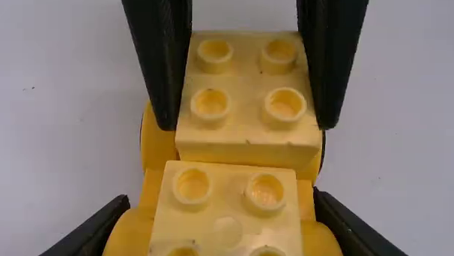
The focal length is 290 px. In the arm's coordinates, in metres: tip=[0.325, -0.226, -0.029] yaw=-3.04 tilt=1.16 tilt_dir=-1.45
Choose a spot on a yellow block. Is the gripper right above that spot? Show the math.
Yellow block: pixel (246, 113)
Going straight down, the gripper lands at: (222, 209)
Error right in the image: about 0.008 m
Error up in the image: about 0.009 m
Image right, in the arm's axes = (cos(yaw), sin(yaw)) = (cos(-3.04), sin(-3.04)) = (-0.995, -0.101)
Image up, in the arm's axes = (-sin(yaw), cos(yaw)) = (0.101, -0.995)
Move = error right * image right + error up * image up = 0.008 * (-0.995, -0.101) + 0.009 * (0.101, -0.995) = (-0.007, -0.010) m
Goal = tip + move = (0.325, -0.226) + (-0.007, -0.010) = (0.318, -0.236) m
Length of the move = sqrt((-0.007)^2 + (-0.010)^2) = 0.012 m
Lined up (within 0.02 m)? 0.012 < 0.02, so yes
